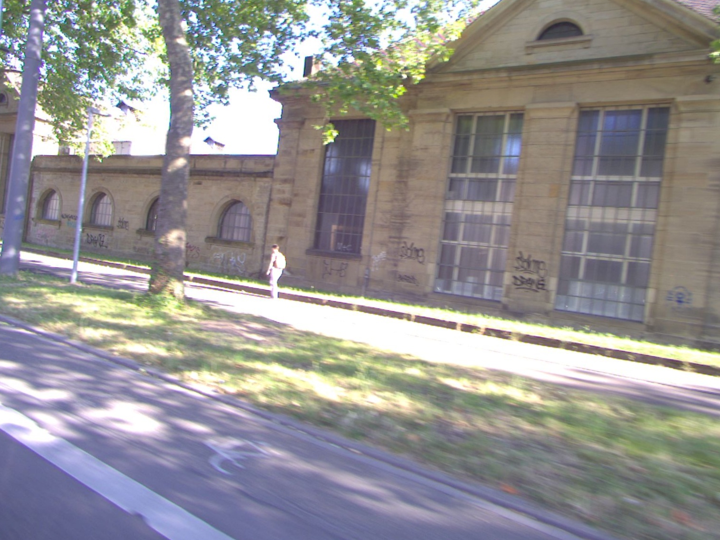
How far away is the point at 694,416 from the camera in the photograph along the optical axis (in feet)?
20.3

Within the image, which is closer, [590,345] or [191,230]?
[590,345]

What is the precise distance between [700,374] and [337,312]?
29.1 ft

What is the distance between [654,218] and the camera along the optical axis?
44.8ft

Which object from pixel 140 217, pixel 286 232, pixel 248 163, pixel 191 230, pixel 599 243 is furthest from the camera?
pixel 140 217

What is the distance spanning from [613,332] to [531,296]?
2.50m

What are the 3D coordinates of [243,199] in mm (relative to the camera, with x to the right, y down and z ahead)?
(-5256, -3073, 21468)

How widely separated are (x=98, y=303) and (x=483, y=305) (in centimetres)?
1106

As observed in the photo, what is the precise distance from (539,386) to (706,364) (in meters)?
5.64

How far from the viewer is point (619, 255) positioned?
45.8 feet

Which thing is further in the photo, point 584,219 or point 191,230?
point 191,230

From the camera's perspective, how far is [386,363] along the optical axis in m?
7.39

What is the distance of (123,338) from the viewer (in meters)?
7.19

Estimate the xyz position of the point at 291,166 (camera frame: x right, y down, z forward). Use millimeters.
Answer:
(-2909, -4214, 20003)

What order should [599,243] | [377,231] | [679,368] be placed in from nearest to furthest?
1. [679,368]
2. [599,243]
3. [377,231]

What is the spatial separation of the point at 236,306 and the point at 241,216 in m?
9.93

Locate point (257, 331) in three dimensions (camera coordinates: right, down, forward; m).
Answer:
(-1.91, 1.11, 8.80)

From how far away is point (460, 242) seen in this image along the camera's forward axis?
54.4 ft

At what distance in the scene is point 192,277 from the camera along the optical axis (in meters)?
17.9

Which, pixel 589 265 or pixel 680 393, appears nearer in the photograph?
pixel 680 393

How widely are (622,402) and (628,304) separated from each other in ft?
27.4

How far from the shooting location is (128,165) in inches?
1015

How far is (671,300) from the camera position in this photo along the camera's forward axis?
12894 mm
